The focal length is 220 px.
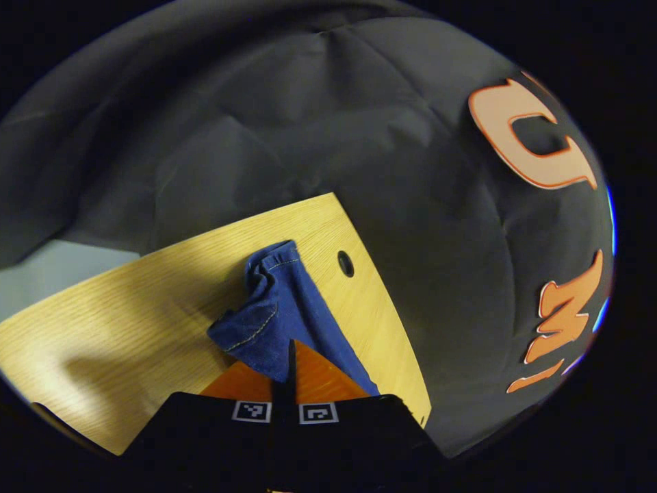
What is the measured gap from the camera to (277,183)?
1.707ft

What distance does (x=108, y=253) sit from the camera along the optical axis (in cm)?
56.7

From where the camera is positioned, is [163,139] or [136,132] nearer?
[136,132]

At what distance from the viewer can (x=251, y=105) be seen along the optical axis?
368mm

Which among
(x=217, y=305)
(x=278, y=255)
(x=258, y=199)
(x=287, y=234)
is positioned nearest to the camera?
(x=217, y=305)

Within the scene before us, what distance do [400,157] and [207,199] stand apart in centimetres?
51.5

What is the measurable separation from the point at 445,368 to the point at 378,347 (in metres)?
0.415

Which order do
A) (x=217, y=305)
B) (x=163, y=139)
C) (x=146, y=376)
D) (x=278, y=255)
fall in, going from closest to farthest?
(x=146, y=376) < (x=217, y=305) < (x=278, y=255) < (x=163, y=139)

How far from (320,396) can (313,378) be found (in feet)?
0.053

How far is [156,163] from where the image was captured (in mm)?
407

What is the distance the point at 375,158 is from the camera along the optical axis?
425 millimetres

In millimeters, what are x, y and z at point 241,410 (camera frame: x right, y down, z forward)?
(-28, 70, 55)

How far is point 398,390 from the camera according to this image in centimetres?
44.3

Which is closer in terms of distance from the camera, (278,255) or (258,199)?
(278,255)

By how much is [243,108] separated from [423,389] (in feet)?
3.863

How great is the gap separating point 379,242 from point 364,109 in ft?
1.128

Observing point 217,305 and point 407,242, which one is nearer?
point 217,305

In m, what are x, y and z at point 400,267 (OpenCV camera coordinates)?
(0.178, 0.056, 0.520)

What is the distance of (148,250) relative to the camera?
27.68 inches

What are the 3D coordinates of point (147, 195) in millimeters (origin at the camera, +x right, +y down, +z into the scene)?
(-540, -189, 484)

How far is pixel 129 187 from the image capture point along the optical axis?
42.4cm

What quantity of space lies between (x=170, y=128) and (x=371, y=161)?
0.467 metres

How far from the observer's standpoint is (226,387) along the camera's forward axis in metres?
0.074
